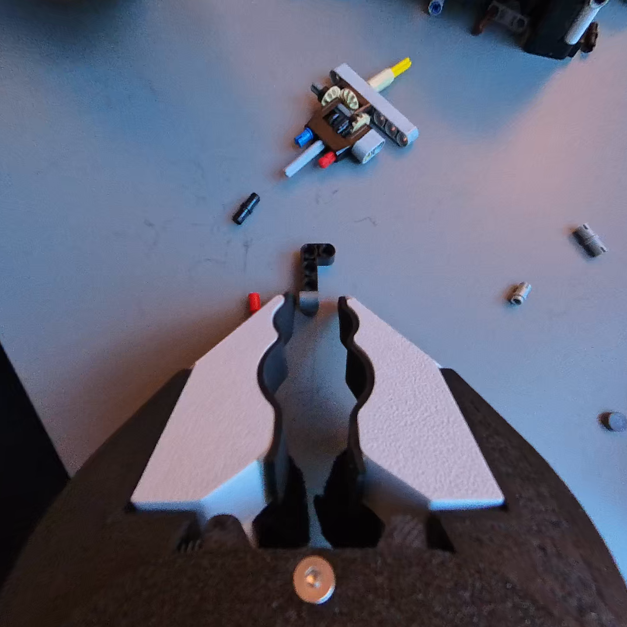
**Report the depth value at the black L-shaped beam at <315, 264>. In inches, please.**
approx. 6.1 inches

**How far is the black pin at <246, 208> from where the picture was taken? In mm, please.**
approx. 166 millimetres

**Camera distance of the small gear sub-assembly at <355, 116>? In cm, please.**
approx. 17.4 centimetres

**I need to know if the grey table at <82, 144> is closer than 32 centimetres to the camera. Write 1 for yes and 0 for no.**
1

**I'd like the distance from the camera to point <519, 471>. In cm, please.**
approx. 6.6 centimetres

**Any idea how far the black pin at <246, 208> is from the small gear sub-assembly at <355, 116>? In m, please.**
approx. 0.068 metres

